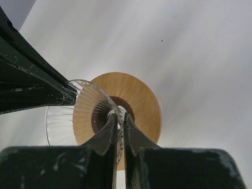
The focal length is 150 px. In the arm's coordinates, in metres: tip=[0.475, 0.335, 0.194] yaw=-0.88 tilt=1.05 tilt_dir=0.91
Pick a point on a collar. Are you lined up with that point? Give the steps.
Collar: pixel (145, 102)
Spot straight below the gripper: (154, 117)
Error right in the image: about 0.017 m, after correcting for the viewing angle (in raw pixels, the point is left of the landing spot)
Error up in the image: about 0.016 m
Image right, in the arm's axes = (cos(yaw), sin(yaw)) = (cos(-0.88), sin(-0.88)) = (0.637, -0.771)
Image up, in the arm's axes = (-sin(yaw), cos(yaw)) = (0.771, 0.637)
Move = error right * image right + error up * image up = 0.017 * (0.637, -0.771) + 0.016 * (0.771, 0.637) = (0.023, -0.003) m
New position = tip + move = (0.475, 0.335) + (0.023, -0.003) = (0.498, 0.332) m
Distance to move = sqrt(0.023^2 + (-0.003)^2) = 0.023 m
Lined up (within 0.02 m)? 0.023 >= 0.02, so no
